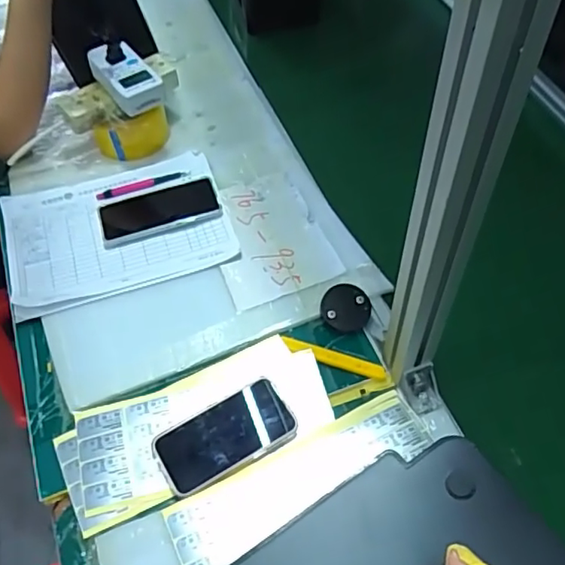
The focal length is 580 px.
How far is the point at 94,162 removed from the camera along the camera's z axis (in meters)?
0.900

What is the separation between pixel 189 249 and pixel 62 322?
0.605ft

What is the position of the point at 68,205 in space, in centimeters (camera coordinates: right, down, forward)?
(-30.3, -10.5, 83.9)

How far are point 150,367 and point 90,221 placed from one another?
0.260m

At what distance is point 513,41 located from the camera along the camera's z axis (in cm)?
33.3

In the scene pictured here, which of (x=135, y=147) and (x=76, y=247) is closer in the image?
(x=76, y=247)

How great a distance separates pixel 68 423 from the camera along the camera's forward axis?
0.638 meters

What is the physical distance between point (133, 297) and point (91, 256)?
0.315 ft

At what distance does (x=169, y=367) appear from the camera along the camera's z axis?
0.669 m

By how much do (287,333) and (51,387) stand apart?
28.2 cm

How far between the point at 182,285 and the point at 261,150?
0.286 meters

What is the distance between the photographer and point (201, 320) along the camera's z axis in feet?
2.314

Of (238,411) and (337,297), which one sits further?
(337,297)

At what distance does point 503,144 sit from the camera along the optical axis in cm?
40.1

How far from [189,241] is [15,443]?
92.2 cm

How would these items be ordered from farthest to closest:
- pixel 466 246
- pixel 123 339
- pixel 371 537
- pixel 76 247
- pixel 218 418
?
pixel 76 247 → pixel 123 339 → pixel 218 418 → pixel 466 246 → pixel 371 537

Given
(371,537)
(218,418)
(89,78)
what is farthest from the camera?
(89,78)

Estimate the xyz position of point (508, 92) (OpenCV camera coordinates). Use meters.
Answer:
(0.137, -0.113, 0.364)

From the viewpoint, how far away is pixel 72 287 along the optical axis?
73.8 centimetres

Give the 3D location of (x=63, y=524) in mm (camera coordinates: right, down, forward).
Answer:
(-228, 252, 579)

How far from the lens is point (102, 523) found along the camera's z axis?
1.868ft

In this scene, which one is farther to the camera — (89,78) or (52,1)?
(89,78)

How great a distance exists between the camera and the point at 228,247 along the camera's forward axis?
761mm
